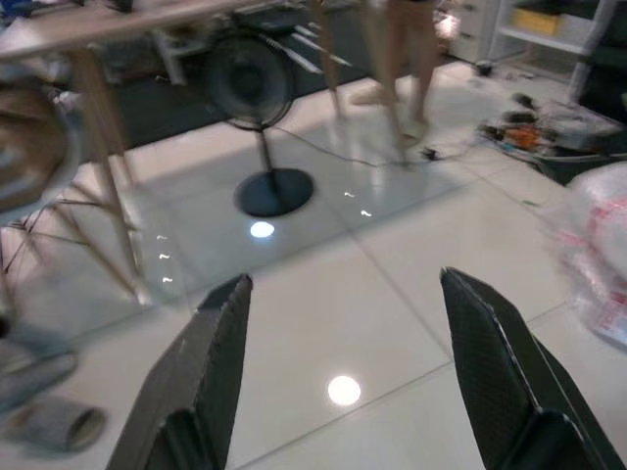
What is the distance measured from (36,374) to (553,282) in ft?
4.56

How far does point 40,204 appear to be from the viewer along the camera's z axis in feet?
3.21

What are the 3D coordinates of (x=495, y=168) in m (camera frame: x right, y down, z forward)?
(0.675, -0.245, 1.501)

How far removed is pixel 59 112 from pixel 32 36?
0.21 meters

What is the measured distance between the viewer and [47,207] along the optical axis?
3.248 ft

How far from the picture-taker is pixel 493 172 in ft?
4.86

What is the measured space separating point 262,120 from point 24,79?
67.5 centimetres

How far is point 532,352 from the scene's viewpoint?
75 millimetres

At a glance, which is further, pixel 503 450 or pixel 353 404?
pixel 353 404

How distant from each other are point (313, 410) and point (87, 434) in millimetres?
526

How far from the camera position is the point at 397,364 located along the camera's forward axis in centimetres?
97.0

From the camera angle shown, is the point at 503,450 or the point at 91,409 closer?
the point at 503,450

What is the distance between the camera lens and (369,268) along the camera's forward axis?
1214 millimetres

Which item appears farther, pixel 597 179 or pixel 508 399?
pixel 597 179

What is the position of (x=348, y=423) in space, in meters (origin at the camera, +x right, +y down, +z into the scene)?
(0.072, 0.422, 0.886)

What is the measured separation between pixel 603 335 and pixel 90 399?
127.6 centimetres

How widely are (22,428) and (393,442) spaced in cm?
84.6

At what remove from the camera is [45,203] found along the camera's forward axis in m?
0.98

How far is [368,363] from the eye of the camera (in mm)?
982

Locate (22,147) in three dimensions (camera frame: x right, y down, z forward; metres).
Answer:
(-0.692, -0.204, 0.938)

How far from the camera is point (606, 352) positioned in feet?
3.04
